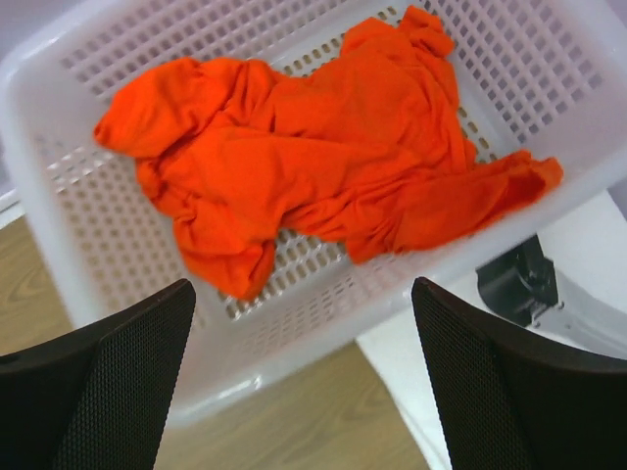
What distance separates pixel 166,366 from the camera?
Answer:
12.2cm.
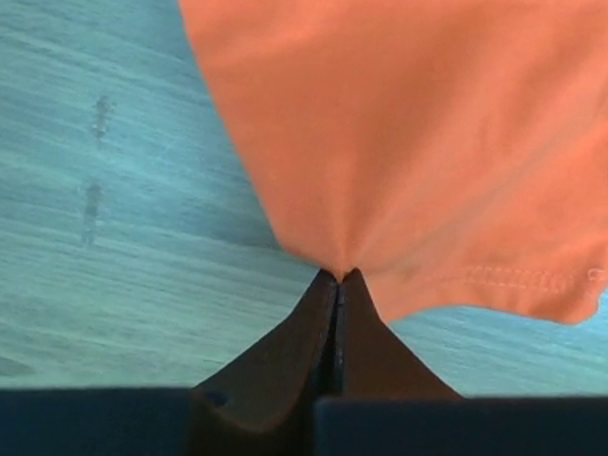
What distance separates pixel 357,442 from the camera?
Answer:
3.3cm.
